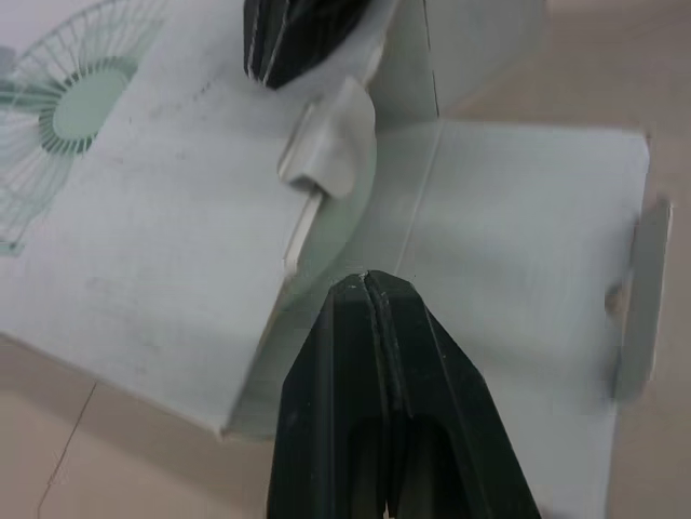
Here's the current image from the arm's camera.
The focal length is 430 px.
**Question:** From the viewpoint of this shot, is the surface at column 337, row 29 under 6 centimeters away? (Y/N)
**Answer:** N.

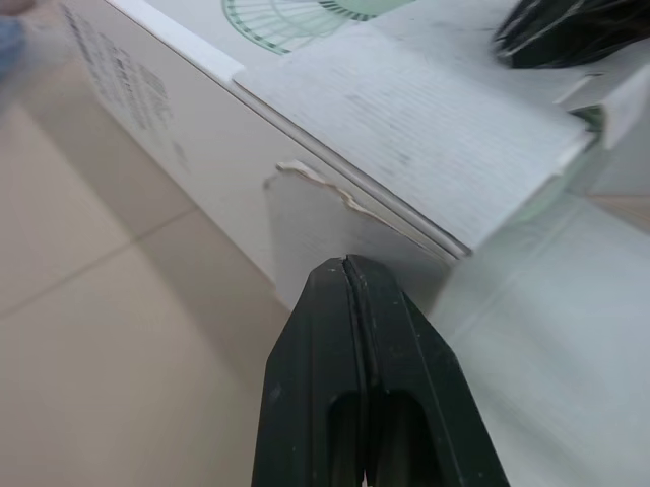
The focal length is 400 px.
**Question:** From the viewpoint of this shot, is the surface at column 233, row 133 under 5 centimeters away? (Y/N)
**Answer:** N.

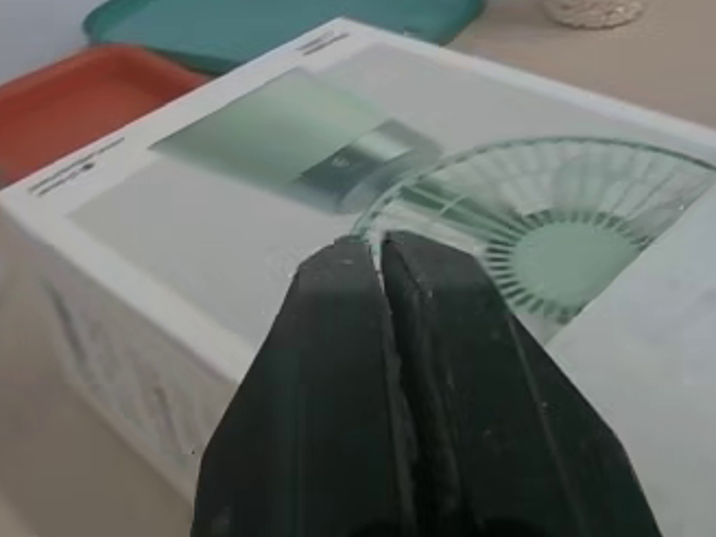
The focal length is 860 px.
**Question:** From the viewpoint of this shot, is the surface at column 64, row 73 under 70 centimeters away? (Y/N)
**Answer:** Y.

